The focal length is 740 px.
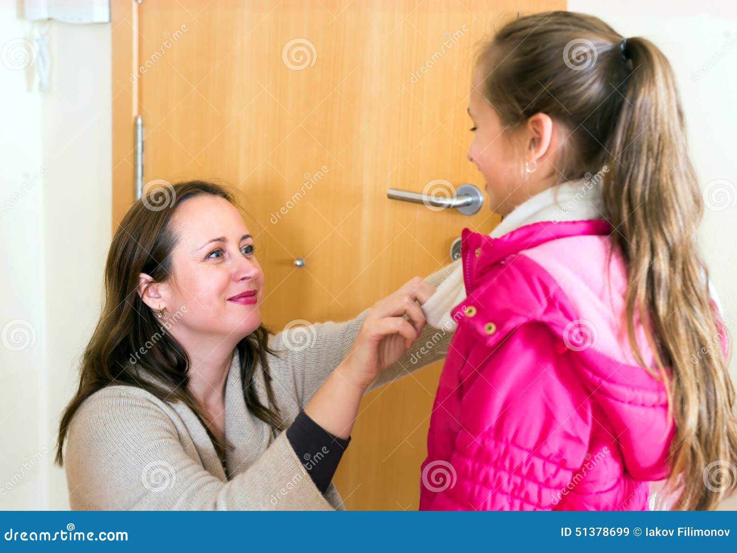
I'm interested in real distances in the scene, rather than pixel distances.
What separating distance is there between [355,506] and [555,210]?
0.96 metres

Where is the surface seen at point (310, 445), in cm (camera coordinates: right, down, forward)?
(-8, 24, 105)

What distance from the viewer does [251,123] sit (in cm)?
163

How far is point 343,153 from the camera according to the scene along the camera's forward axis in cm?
148

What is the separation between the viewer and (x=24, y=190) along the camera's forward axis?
6.18 feet

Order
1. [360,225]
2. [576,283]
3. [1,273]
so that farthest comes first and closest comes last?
[1,273] > [360,225] > [576,283]

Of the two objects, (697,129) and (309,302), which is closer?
(697,129)

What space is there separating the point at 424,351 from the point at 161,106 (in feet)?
3.10

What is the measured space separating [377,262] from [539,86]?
69cm

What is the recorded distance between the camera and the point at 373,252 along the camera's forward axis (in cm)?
147

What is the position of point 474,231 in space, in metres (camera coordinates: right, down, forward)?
(0.19, -0.08, 1.33)

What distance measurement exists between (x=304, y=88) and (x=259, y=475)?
0.83 meters

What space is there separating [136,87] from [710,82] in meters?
1.27

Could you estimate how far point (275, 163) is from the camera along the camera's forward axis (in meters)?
1.60

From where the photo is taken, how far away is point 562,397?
2.64 ft

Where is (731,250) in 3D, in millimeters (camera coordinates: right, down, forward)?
(567, -41, 1157)

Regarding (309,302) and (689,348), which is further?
(309,302)

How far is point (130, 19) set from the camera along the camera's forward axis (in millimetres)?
1758

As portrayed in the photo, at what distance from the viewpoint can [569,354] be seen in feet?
2.65

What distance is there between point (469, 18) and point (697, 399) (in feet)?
2.51

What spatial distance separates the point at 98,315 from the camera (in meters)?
1.93

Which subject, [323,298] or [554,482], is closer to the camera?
[554,482]

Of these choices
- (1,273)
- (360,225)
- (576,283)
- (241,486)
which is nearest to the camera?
(576,283)
